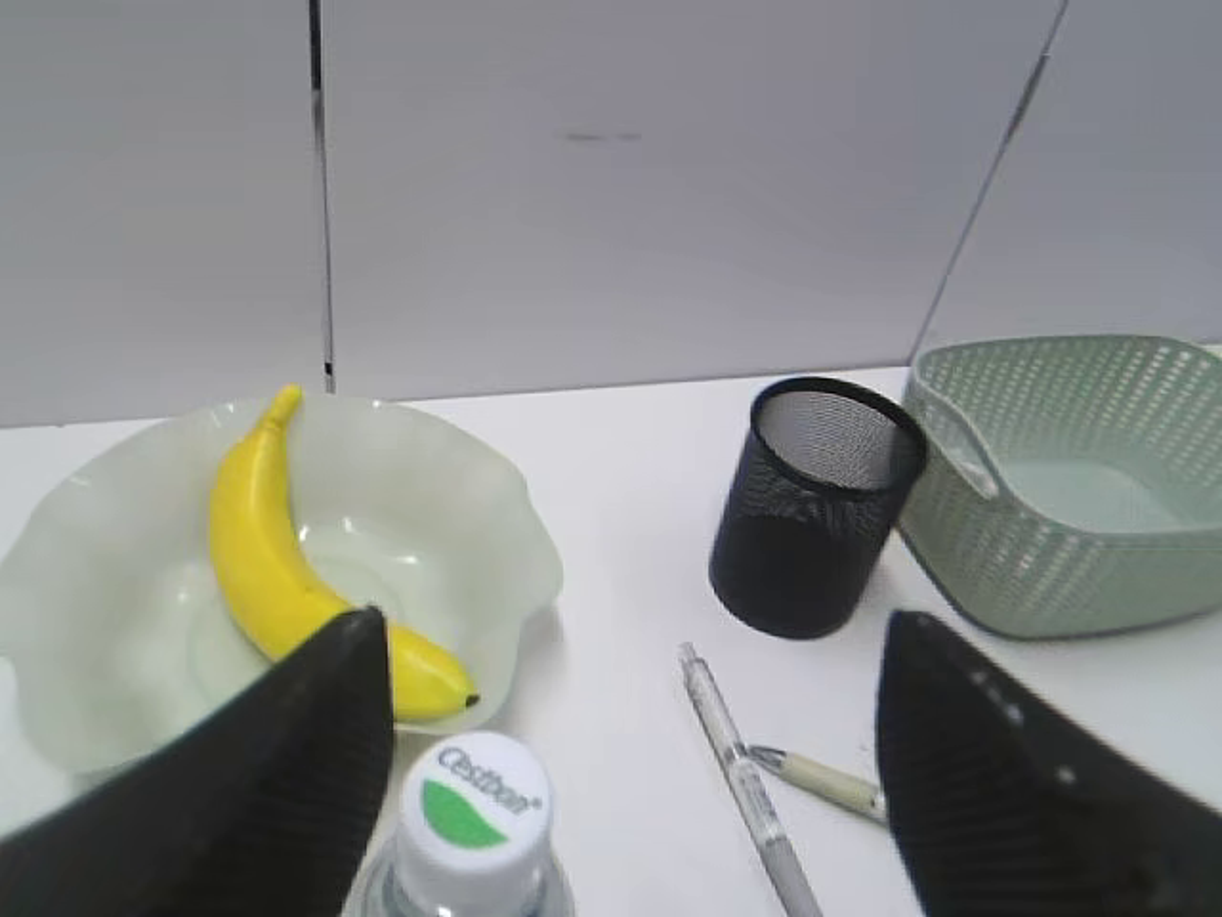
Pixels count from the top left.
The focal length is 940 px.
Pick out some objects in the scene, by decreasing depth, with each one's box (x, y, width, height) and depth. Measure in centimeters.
1. green plastic basket: [901, 336, 321, 302]; 57.0 cm
2. black mesh pen holder: [710, 378, 218, 260]; 43.3 cm
3. white bowl: [0, 394, 561, 382]; 39.0 cm
4. yellow banana: [210, 386, 267, 332]; 38.9 cm
5. pen: [748, 745, 140, 82]; 37.7 cm
6. pen: [680, 642, 143, 275]; 35.7 cm
7. clear plastic bottle: [344, 732, 229, 185]; 18.3 cm

